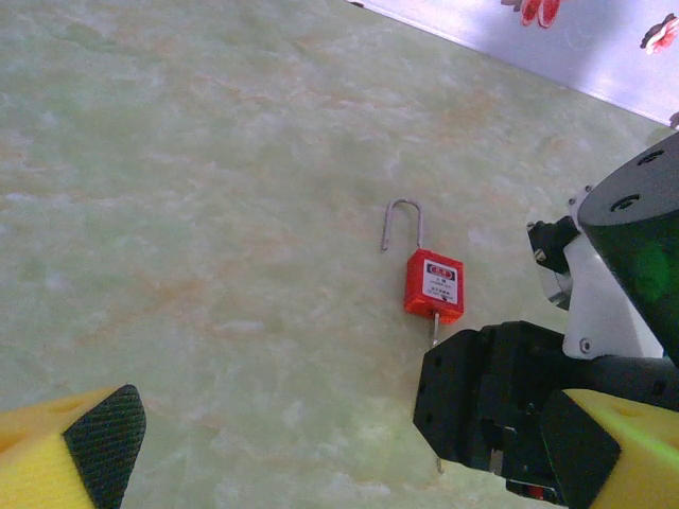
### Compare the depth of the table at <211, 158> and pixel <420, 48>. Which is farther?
pixel <420, 48>

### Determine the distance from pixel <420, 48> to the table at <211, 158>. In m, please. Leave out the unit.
0.317

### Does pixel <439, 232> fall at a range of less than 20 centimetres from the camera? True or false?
false

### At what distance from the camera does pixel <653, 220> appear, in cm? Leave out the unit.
8.5

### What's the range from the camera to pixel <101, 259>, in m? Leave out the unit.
0.256

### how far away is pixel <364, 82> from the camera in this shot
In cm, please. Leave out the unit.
43.1

